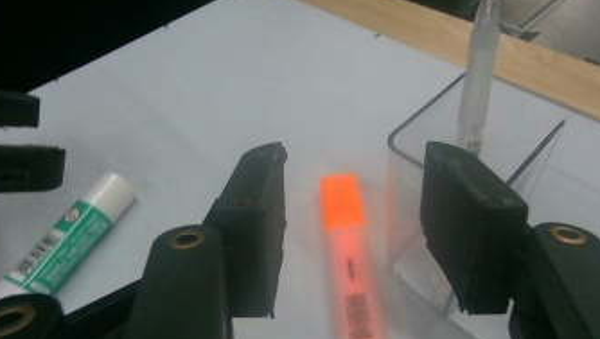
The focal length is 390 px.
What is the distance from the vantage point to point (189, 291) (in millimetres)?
61

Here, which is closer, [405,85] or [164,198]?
[164,198]

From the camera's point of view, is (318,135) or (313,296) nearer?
(313,296)

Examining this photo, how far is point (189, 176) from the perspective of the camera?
11.37 inches

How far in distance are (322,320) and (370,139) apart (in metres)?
0.14

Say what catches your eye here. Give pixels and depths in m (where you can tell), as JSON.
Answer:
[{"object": "highlighter", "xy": [356, 275], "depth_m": 0.203}, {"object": "container", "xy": [597, 239]}, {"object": "pen", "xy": [478, 79], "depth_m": 0.156}]

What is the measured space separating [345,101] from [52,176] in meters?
0.21

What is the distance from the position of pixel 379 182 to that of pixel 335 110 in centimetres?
8.2

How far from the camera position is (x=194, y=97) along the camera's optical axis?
0.35 metres

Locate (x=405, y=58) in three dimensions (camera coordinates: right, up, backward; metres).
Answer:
(0.096, 0.101, -0.349)

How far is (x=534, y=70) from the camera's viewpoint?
1.130ft

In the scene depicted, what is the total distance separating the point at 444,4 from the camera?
1.38 m

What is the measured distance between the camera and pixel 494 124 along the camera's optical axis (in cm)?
27.8

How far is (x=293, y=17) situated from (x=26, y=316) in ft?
1.34

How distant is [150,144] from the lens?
1.045 ft

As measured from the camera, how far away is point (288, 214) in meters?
0.25

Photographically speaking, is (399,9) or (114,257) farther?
(399,9)

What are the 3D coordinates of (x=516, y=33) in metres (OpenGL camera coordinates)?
(0.866, 0.547, -1.509)
